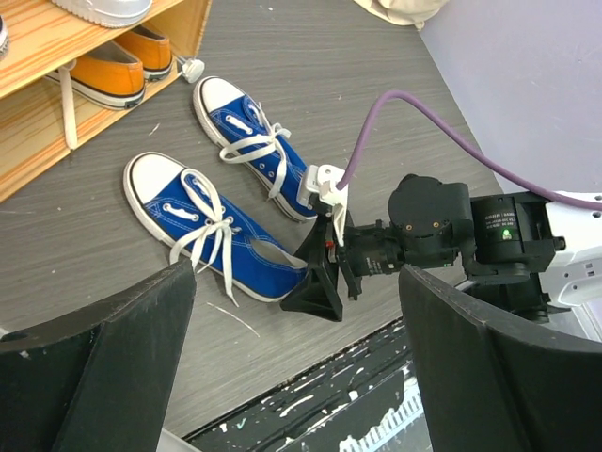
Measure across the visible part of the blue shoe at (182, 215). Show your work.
True span ≈ 24.3 cm
Opposite edges: (126, 166), (280, 299)
Span in the image = √((280 − 126)² + (299 − 166)²) = 203 px
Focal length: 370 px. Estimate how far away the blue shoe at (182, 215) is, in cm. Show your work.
Distance = focal length × true span / span in the image = 370 × 24.3 / 203 = 44.3 cm
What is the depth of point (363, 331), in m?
0.537
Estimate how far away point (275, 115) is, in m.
0.602
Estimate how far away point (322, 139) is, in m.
0.628
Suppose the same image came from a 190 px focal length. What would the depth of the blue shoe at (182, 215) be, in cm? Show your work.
Distance = focal length × true span / span in the image = 190 × 24.3 / 203 = 22.7 cm
